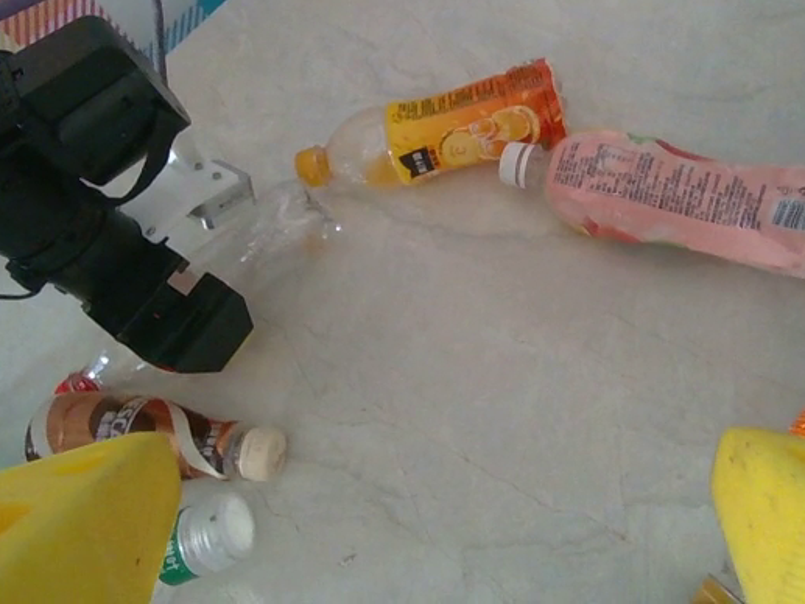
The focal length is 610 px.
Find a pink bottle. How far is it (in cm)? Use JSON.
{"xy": [615, 184], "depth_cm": 36.0}
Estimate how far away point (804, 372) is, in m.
0.339
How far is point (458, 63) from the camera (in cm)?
53.1
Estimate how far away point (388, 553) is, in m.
0.355
